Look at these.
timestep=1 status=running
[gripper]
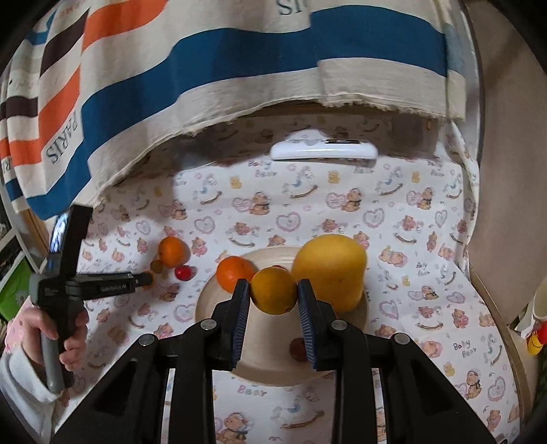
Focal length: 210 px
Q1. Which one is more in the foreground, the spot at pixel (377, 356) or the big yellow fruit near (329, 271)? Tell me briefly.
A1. Going with the spot at pixel (377, 356).

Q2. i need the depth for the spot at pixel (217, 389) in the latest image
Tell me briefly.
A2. Around 0.159 meters.

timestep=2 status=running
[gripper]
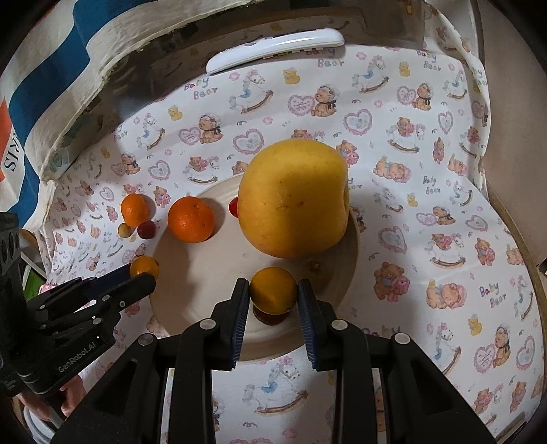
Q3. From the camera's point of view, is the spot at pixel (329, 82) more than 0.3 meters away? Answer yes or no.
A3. no

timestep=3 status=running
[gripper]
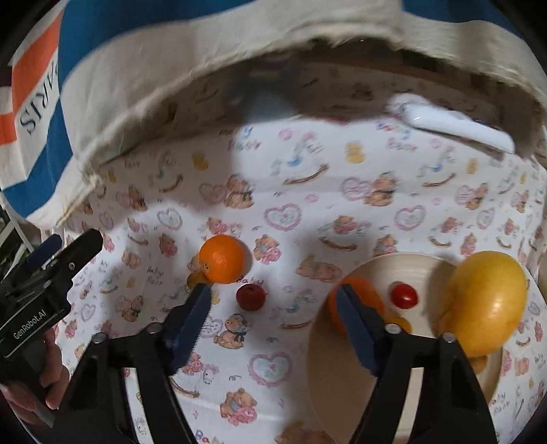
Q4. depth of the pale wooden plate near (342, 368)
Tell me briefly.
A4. About 0.131 meters from the camera.

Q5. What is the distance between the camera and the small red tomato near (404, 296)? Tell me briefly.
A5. 0.155 meters or so.

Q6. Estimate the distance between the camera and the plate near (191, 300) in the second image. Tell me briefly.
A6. 0.175 meters.

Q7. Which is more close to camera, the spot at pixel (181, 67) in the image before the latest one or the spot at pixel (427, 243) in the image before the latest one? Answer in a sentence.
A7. The nearer one is the spot at pixel (427, 243) in the image before the latest one.

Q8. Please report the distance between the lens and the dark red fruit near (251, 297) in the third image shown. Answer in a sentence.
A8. The camera is 0.183 meters from the dark red fruit near (251, 297) in the third image shown.

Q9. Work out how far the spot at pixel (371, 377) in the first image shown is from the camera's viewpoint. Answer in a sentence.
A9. The spot at pixel (371, 377) in the first image shown sits about 0.048 meters away.

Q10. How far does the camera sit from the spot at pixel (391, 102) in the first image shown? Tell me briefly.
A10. Around 0.154 meters.

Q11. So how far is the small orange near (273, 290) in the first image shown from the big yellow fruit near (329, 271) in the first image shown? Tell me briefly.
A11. About 0.081 meters.

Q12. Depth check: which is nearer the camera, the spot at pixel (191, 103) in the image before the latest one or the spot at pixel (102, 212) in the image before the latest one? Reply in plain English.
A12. Should be the spot at pixel (191, 103) in the image before the latest one.

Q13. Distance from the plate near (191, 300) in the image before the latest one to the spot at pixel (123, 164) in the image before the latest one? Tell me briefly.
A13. Roughly 0.221 meters in a straight line.

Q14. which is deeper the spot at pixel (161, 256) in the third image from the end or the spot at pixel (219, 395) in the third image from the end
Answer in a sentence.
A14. The spot at pixel (161, 256) in the third image from the end is the farther one.

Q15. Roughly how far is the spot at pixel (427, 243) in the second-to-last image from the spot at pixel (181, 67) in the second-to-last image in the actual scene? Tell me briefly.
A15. 0.403 meters or so.

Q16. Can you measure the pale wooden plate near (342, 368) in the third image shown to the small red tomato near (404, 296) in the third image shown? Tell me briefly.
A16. Approximately 0.084 meters.

